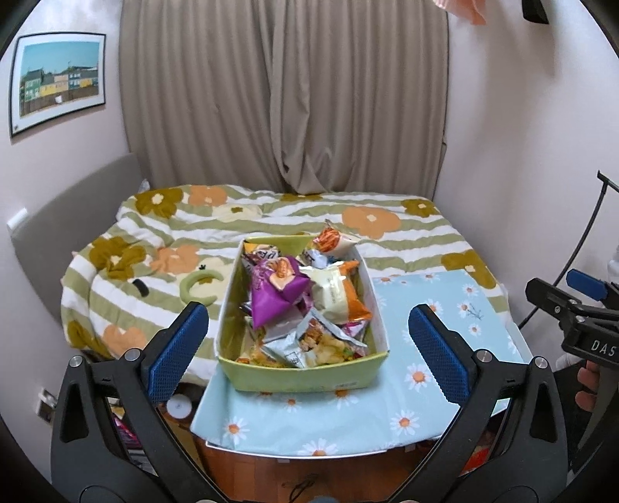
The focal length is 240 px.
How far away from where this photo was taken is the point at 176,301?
780 mm

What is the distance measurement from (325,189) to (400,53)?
1.04m

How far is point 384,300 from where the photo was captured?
1.877 feet

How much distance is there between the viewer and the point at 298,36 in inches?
36.84

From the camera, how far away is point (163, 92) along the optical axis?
1031 millimetres

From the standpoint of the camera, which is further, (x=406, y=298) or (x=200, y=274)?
(x=200, y=274)

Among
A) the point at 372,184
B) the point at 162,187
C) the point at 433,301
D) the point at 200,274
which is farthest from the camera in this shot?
the point at 372,184

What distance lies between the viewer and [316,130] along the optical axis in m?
1.31

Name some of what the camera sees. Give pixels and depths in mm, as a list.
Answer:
- rectangular pale-green cardboard box [306,377]: 313 mm
- glossy purple pouch [276,294]: 363 mm
- cream-and-orange bag [336,296]: 384 mm

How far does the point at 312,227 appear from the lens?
120.2 centimetres

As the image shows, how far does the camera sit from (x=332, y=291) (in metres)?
0.39

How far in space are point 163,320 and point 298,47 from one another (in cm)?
142.8

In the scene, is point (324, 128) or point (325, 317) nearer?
point (325, 317)

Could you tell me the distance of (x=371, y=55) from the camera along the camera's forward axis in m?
1.04

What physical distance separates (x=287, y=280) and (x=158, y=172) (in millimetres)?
1404

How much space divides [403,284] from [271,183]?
1084mm

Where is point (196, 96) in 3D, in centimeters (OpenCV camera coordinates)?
(-65.5, -84.2, 109.6)

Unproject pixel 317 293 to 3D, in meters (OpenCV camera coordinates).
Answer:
(0.014, 0.091, 0.397)
